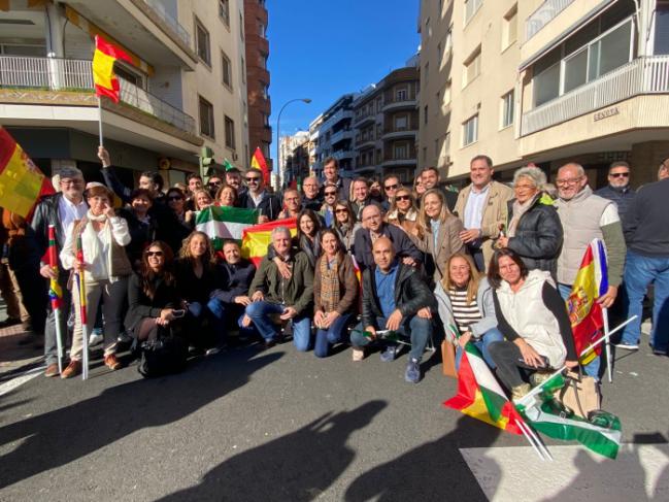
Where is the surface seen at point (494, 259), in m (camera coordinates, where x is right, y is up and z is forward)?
(1.52, -0.08, 3.47)

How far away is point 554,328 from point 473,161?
258cm

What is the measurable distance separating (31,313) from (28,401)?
234 centimetres

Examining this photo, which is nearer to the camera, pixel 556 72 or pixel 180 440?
pixel 180 440

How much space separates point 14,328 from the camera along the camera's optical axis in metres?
5.31

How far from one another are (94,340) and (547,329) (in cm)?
520

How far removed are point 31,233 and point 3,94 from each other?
740 cm

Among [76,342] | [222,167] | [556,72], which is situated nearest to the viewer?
[76,342]

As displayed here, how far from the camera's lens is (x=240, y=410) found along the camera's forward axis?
3.13 metres

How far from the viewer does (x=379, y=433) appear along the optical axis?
277 centimetres

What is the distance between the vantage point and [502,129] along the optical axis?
1668cm

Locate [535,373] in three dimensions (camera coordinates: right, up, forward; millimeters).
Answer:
(1715, -1047, 3113)

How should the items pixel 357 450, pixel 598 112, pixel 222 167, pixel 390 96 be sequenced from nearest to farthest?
pixel 357 450 → pixel 598 112 → pixel 222 167 → pixel 390 96

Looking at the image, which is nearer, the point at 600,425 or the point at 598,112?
the point at 600,425

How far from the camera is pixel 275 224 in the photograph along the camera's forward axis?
5583 millimetres

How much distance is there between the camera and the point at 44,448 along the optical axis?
267cm

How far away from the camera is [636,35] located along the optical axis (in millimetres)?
9302

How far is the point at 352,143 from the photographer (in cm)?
6334

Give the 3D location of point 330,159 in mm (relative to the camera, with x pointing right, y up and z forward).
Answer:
(-71, 1587, 6321)

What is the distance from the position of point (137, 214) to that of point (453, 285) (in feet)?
13.0

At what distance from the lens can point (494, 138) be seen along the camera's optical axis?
17.4 metres

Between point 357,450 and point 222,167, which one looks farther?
point 222,167

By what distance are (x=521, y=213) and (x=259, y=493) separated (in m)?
3.54
